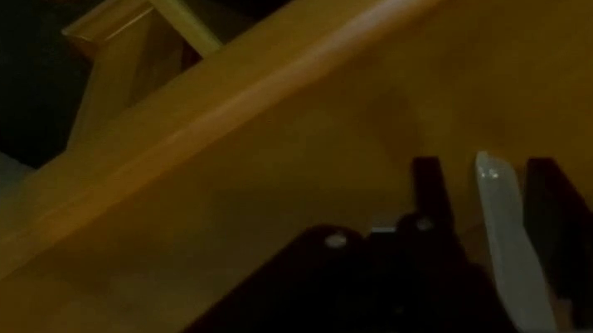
* **point (584, 74) depth from viewpoint:** 0.159m
* **point (435, 85) depth from viewpoint:** 0.158m
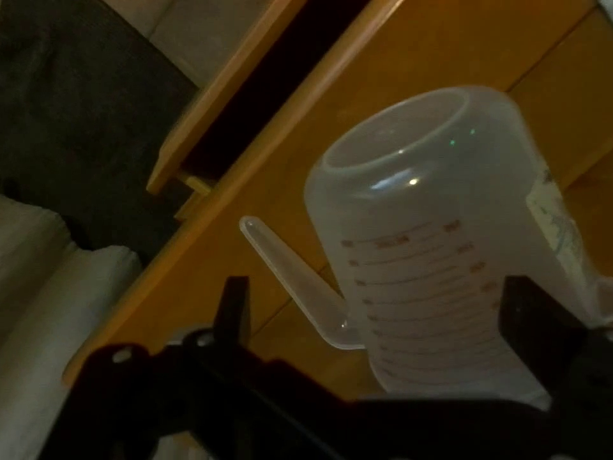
* **point (324, 57) depth from viewpoint:** 0.275m
* **the plastic jar at (432, 268) depth from viewpoint:** 0.195m
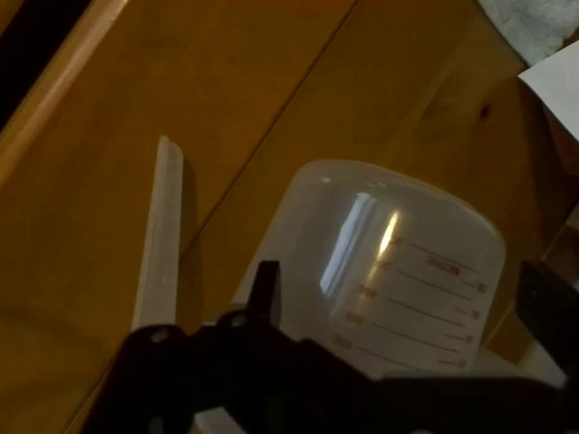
* **point (508, 292) depth from viewpoint:** 0.387m
* **point (403, 399) depth from viewpoint:** 0.077m
